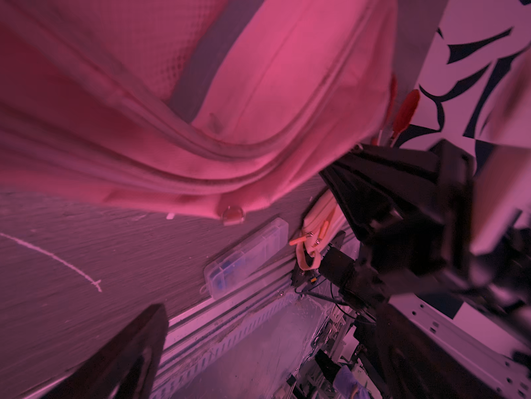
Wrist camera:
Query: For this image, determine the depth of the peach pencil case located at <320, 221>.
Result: approximately 0.371 m
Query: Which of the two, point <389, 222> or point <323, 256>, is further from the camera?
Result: point <323, 256>
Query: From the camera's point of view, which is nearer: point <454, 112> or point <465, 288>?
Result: point <465, 288>
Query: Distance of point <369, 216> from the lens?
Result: approximately 0.164 m
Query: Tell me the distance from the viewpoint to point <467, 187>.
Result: approximately 0.135 m
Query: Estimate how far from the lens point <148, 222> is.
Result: approximately 0.175 m
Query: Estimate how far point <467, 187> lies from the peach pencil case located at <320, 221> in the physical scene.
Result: approximately 0.242 m
